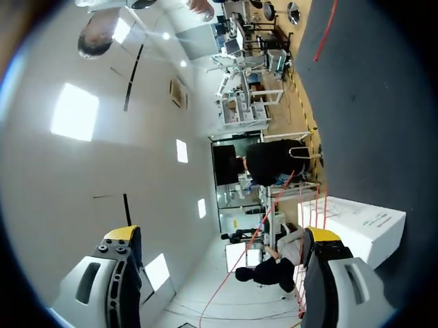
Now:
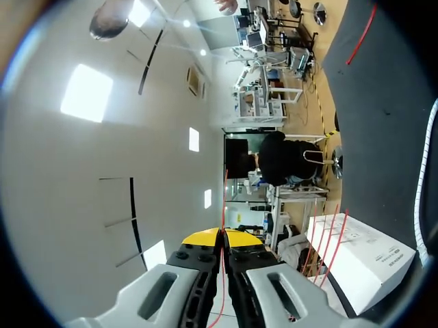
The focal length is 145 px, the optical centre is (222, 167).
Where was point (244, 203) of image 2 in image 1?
[238, 208]
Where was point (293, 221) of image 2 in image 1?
[290, 219]
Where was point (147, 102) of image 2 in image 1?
[133, 118]
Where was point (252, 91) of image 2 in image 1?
[234, 97]
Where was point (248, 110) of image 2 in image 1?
[232, 116]
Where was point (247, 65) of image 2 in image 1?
[227, 72]
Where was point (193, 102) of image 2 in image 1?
[177, 114]
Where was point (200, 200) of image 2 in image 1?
[194, 210]
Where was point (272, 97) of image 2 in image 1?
[254, 100]
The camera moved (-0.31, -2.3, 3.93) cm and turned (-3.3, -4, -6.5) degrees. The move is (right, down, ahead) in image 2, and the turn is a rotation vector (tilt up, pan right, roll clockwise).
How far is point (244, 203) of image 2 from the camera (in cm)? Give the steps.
In image 1: (238, 208)
Lens distortion: small
With the camera's turn undone = (238, 208) rotated by (3.3, 4, 6.5) degrees = (244, 202)
Disparity in y = 202 − 203 = -1 px, too small to triangulate
Depth by eye ≈ 552.4 cm
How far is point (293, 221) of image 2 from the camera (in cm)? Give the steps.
In image 1: (290, 219)
Lens distortion: too large to triangulate
Depth by eye ≈ 311.3 cm
